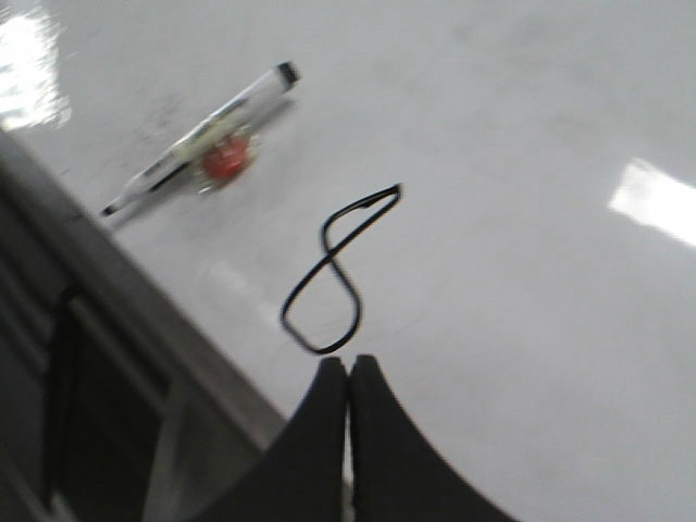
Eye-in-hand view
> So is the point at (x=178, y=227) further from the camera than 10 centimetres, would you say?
Yep.
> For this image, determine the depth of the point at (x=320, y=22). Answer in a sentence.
The camera is separated from the point at (x=320, y=22) by 34.7 centimetres.
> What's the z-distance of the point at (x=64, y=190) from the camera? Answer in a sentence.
By my estimate, the point at (x=64, y=190) is 36.1 centimetres from the camera.
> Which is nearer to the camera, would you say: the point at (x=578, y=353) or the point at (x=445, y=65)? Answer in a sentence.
Comparing the point at (x=578, y=353) and the point at (x=445, y=65), the smaller distance from the camera belongs to the point at (x=578, y=353).
